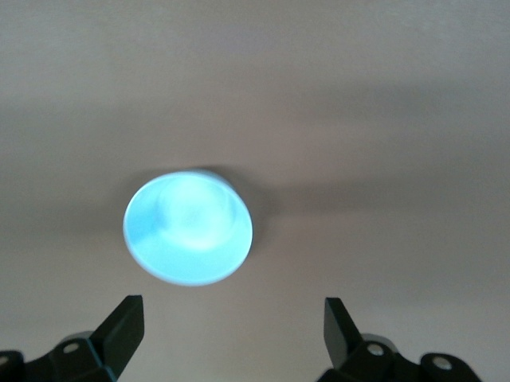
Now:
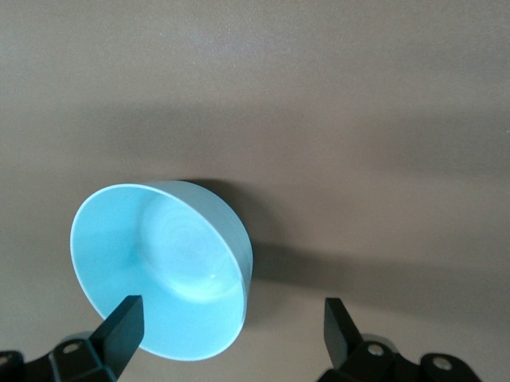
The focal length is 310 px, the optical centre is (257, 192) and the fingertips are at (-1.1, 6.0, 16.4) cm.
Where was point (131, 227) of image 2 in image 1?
[152, 208]
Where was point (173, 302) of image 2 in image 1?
[185, 253]
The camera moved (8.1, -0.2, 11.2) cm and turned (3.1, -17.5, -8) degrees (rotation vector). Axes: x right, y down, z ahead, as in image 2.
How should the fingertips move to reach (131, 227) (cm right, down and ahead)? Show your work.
In image 1: (152, 208)
Lens distortion: small
With the camera's turn undone = (152, 208) rotated by (-3.1, 17.5, 8) degrees = (248, 216)
Parallax in x = 248 − 131 = 117 px
Pixels from centre = 248 − 257 = -9 px
Depth = (focal length × move right − pixels from centre × move ahead) / parallax = (310 × 8.1 − (-9) × 11.2) / 117 = (2511 − (-100.8)) / 117 = 2611.8 / 117 = 22.3 cm
Right of the camera = (x − centre x) × depth / focal length = (131 − 257) × 22.3 / 310 = -9.1 cm
Down from the camera = (y − centre y) × depth / focal length = (227 − 192) × 22.3 / 310 = 2.5 cm
From the fingertips = (right, down, depth) − fingertips = (-9.1, 2.5, 22.3) − (-1.1, 6.0, 16.4) = (-8.0, -3.5, 5.9) cm
Would the fingertips close on that exact spot? no
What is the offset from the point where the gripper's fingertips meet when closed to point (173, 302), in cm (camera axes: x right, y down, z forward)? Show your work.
In image 1: (185, 253)
Lens distortion: small
With the camera's turn undone = (185, 253) rotated by (-3.1, 17.5, 8) degrees = (272, 265)
Parallax in x = 272 − 173 = 99 px
Pixels from centre = 272 − 257 = 15 px
Depth = (focal length × move right − pixels from centre × move ahead) / parallax = (310 × 8.1 − 15 × 11.2) / 99 = (2511 − 168) / 99 = 2343 / 99 = 23.7 cm
Right of the camera = (x − centre x) × depth / focal length = (173 − 257) × 23.7 / 310 = -6.4 cm
Down from the camera = (y − centre y) × depth / focal length = (302 − 192) × 23.7 / 310 = 8.4 cm
From the fingertips = (right, down, depth) − fingertips = (-6.4, 8.4, 23.7) − (-1.1, 6.0, 16.4) = (-5.3, 2.4, 7.3) cm
Would the fingertips close on that exact spot? no
